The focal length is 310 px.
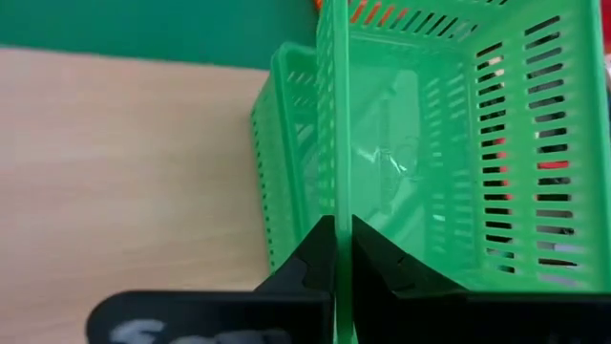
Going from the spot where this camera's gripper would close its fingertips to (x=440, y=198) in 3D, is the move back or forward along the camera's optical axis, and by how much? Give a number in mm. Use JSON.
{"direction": "forward", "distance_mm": 69}

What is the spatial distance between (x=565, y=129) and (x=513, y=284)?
81mm

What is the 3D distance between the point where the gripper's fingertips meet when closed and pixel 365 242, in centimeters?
2.9

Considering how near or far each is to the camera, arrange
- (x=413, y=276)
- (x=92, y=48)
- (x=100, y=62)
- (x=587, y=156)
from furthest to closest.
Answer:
(x=92, y=48), (x=100, y=62), (x=587, y=156), (x=413, y=276)

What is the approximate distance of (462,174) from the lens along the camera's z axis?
180mm

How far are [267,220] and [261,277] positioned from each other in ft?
0.127

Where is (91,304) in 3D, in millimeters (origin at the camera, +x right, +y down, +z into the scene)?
(-106, 64, 149)

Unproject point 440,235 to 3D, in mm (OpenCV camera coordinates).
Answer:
(76, 35, 176)

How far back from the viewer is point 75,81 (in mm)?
164

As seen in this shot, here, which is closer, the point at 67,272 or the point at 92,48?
the point at 67,272

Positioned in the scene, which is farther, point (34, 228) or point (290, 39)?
point (290, 39)

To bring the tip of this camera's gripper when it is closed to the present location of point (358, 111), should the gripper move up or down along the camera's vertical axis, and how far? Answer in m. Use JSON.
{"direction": "up", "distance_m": 0.053}

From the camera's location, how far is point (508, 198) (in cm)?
16.6

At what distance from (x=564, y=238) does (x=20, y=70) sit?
0.897 feet

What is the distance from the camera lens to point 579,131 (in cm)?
13.6

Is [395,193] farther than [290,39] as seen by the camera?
No

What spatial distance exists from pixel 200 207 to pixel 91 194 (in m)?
0.057

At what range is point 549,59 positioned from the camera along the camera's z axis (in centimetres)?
14.6

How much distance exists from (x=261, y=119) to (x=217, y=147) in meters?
0.035

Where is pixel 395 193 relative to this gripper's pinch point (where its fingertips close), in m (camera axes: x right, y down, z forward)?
(0.039, -0.008, 0.063)

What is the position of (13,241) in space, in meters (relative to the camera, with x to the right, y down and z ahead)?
(-0.132, 0.030, 0.138)

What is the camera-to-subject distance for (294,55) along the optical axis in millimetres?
174

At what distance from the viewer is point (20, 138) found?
0.480 feet

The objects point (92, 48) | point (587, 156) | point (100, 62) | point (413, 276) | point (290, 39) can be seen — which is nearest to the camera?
point (413, 276)

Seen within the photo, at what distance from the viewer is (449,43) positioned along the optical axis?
0.181 meters

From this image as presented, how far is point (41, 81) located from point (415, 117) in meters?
0.200

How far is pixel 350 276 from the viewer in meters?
0.086
